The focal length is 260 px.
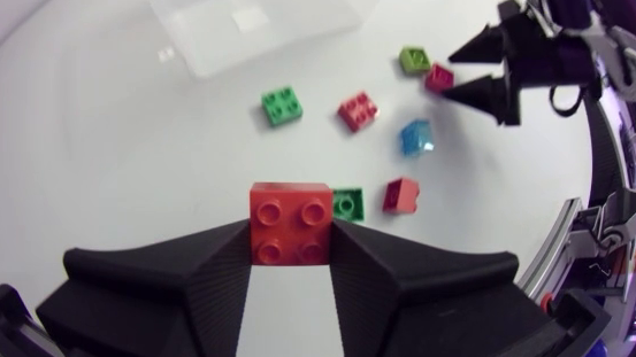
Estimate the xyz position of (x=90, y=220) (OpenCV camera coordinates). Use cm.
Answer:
(-23.9, 5.3, 19.7)

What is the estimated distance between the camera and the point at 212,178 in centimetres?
23.3

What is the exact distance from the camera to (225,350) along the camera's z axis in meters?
0.064

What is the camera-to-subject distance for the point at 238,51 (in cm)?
26.2

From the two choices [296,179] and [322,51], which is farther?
[322,51]

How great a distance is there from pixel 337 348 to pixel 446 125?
0.930 feet

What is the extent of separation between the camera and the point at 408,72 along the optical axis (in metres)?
0.297

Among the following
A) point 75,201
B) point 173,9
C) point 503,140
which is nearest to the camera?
point 75,201

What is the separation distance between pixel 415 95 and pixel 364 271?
28.4 centimetres

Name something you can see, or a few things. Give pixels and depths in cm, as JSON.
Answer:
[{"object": "red brick", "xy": [291, 223], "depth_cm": 9.9}]

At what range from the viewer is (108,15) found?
0.783 ft

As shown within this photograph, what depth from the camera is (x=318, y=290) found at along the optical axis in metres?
0.233

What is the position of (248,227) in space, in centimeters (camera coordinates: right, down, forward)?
(-2.6, 1.9, 9.5)

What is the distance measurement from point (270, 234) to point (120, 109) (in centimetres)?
25.8

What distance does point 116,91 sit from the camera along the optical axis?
0.226m

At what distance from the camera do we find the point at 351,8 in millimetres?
306

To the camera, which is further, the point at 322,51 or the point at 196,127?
the point at 322,51

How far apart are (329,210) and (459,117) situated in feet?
0.944
